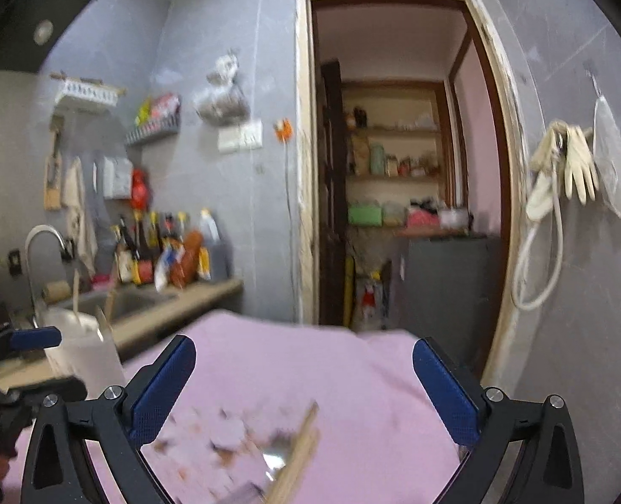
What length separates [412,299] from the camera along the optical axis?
1104 millimetres

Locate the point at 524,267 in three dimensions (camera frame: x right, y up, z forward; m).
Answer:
(0.649, -0.040, 0.592)

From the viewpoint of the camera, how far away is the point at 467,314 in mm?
1046

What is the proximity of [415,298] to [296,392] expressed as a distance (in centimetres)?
93.1

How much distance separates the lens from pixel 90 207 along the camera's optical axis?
2.360 feet

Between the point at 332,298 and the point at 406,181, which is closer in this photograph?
the point at 332,298

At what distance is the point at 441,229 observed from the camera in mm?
1238

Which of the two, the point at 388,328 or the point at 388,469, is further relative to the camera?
the point at 388,328

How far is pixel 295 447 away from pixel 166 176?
1053 millimetres

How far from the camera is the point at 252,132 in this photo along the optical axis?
0.800 meters

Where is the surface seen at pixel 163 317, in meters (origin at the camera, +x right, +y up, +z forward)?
(-0.353, -0.157, 0.543)

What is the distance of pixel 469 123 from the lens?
1.319 metres

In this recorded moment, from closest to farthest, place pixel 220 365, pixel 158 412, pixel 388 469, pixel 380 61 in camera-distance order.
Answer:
pixel 158 412 → pixel 388 469 → pixel 220 365 → pixel 380 61

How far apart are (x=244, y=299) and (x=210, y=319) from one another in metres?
0.372

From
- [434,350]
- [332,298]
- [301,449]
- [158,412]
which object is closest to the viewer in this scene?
[158,412]

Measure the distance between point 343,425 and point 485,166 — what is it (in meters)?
1.517

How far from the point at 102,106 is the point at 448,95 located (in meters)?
2.203

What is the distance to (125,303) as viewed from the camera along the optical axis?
719 mm

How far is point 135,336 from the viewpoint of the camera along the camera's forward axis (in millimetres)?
435

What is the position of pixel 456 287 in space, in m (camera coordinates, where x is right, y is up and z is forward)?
(0.664, -0.156, 1.046)

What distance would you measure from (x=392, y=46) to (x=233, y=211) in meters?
1.946

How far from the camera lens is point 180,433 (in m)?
0.216

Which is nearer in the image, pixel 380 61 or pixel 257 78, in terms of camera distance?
pixel 257 78
